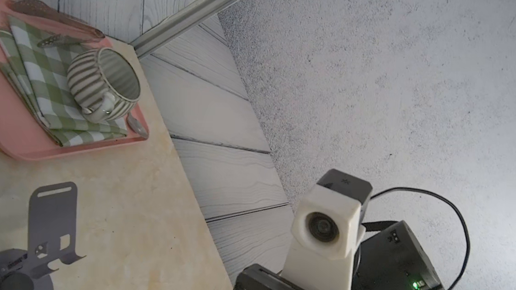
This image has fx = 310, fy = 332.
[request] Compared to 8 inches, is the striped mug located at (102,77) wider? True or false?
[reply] false
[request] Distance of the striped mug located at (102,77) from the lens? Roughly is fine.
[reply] 18 inches
